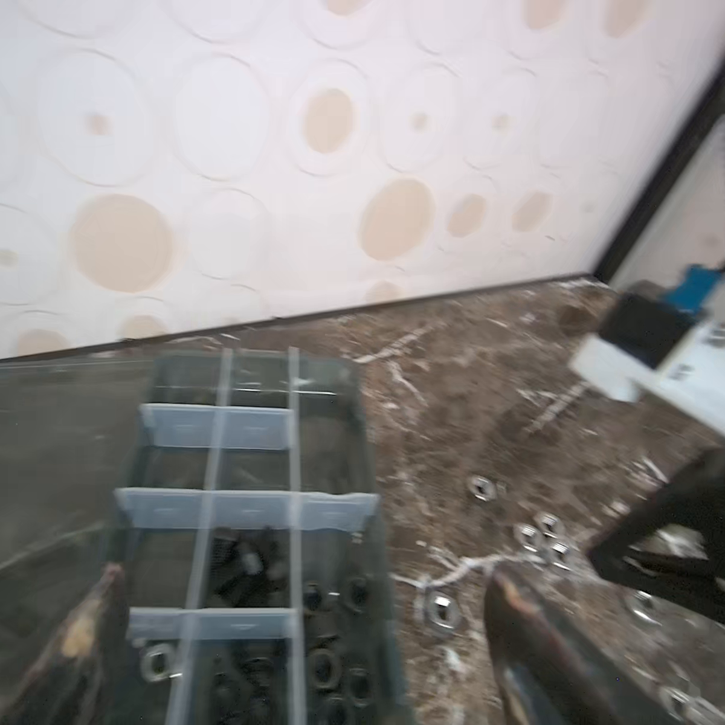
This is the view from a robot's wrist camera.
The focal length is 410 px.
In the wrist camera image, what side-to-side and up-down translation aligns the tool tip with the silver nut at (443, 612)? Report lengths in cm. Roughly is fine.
Needs 10 centimetres to the right and 21 centimetres down to point at the silver nut at (443, 612).

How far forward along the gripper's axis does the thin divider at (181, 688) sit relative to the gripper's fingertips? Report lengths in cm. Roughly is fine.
6 centimetres along the approach axis.

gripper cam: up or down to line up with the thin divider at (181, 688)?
Move down in the image.

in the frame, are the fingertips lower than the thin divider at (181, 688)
No.

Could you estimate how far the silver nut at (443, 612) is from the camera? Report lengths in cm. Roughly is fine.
30 centimetres, roughly.

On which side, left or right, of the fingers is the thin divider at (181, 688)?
Left.

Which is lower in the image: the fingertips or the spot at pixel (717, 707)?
The spot at pixel (717, 707) is lower in the image.

